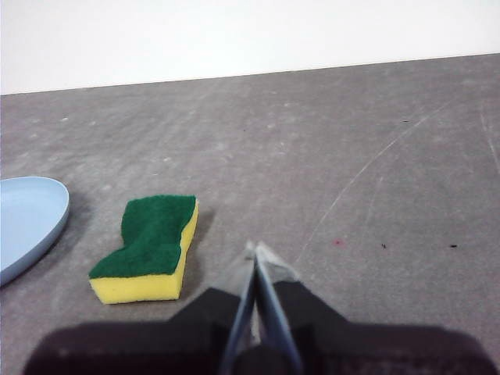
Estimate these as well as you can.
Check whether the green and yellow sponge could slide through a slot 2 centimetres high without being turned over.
no

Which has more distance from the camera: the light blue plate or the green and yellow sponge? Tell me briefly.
That's the light blue plate.

